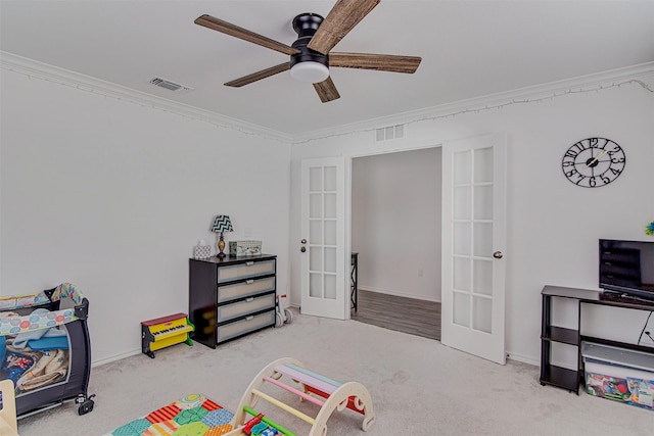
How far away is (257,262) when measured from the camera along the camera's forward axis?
12.7 feet

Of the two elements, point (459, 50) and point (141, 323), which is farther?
point (141, 323)

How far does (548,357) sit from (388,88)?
2.65 meters

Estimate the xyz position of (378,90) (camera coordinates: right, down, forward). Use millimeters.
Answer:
(482, -1194, 3160)

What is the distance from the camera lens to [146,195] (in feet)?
11.0

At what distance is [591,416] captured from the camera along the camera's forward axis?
229 cm

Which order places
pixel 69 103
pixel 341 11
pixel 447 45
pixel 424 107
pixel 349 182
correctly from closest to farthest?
1. pixel 341 11
2. pixel 447 45
3. pixel 69 103
4. pixel 424 107
5. pixel 349 182

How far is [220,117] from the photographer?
12.9 feet

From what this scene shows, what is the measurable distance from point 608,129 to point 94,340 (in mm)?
4735

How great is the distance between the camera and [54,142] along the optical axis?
277 centimetres

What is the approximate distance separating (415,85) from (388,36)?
0.92 meters

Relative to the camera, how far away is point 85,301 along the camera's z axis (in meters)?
2.31

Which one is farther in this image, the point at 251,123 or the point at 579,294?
the point at 251,123

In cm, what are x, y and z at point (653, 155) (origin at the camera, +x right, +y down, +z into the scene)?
(252, -48, 262)

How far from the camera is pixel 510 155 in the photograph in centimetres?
321

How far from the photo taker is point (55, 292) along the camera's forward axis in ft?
8.68

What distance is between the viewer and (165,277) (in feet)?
11.5

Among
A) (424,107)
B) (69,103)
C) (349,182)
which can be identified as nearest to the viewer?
(69,103)

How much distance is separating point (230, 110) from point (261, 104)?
436 mm

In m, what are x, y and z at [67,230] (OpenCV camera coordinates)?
(-2.18, 0.10, 2.85)

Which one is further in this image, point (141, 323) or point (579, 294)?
point (141, 323)

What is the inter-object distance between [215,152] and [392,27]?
2557mm

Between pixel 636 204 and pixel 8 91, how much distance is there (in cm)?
493
